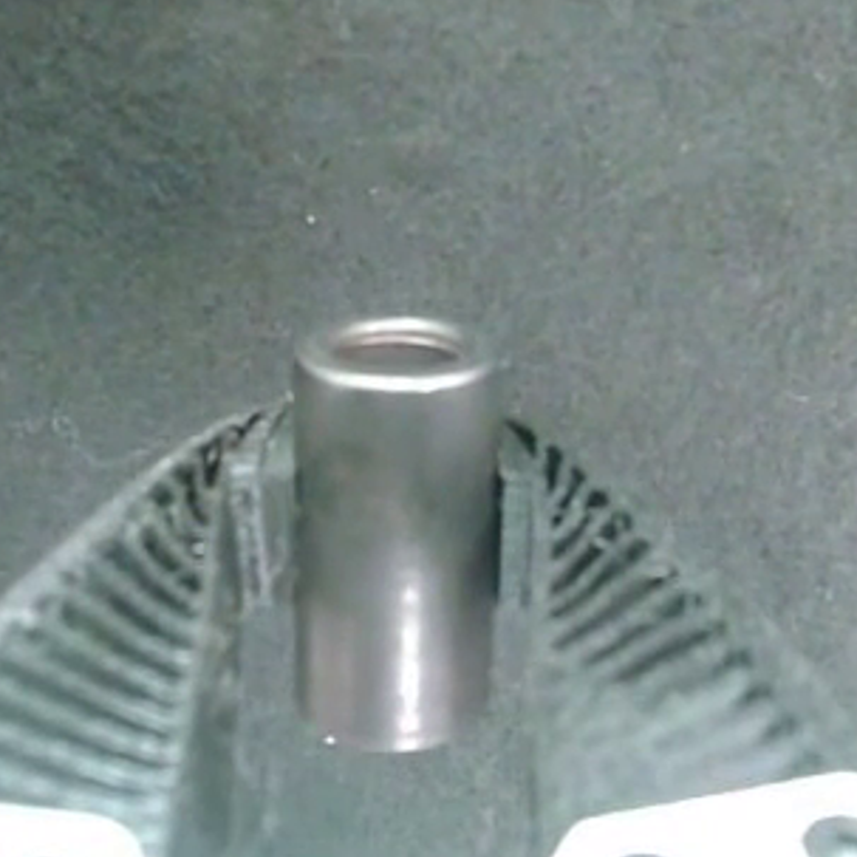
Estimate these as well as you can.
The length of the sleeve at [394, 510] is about 0.042 m.
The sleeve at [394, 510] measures 0.019 m across.
